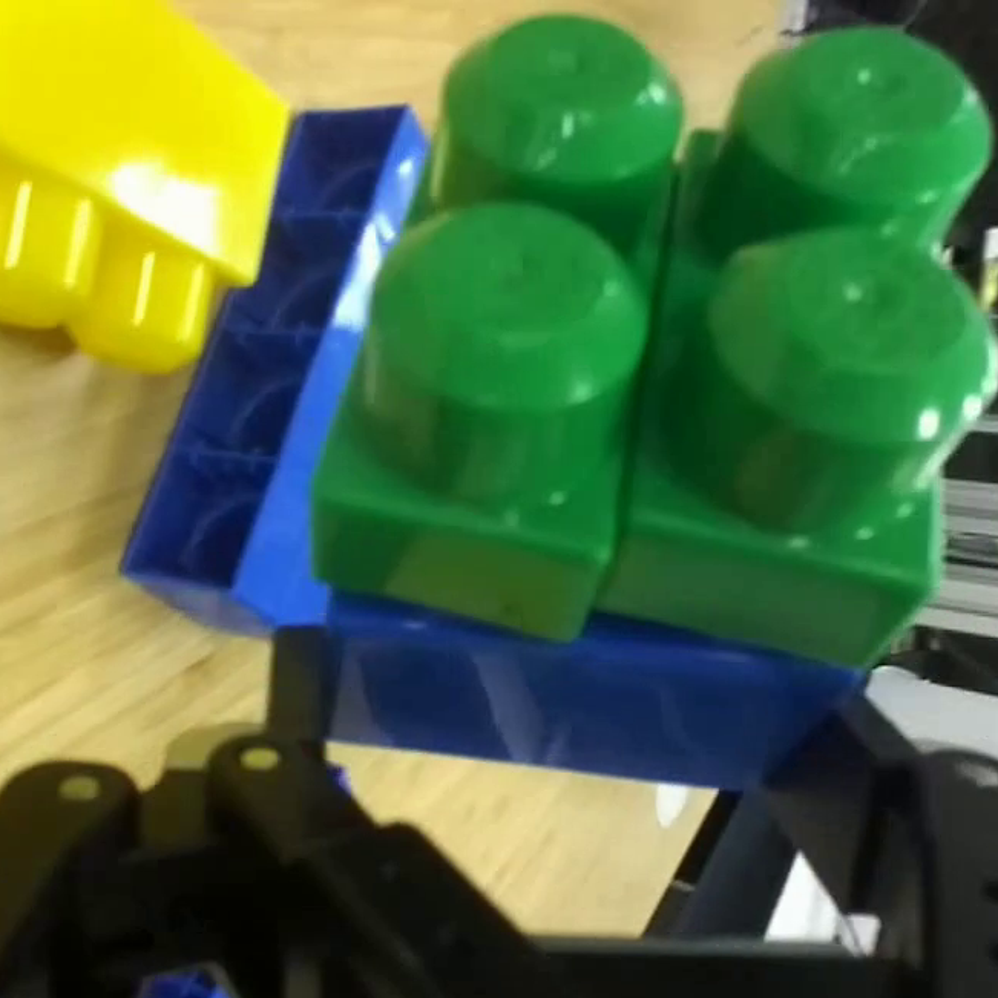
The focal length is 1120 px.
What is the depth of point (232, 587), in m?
0.215
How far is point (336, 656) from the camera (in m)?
0.132
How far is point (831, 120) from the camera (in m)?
0.107
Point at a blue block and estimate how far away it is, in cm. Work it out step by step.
Position in the image: (653, 702)
Endpoints: (322, 659), (817, 722)
Size in pixels = sqrt((817 - 322)^2 + (722 - 659)^2) = 499 px
Real size ≈ 6.0 cm
Depth = focal length * real size / size in pixels = 1120 * 6.0 / 499 = 13.5 cm
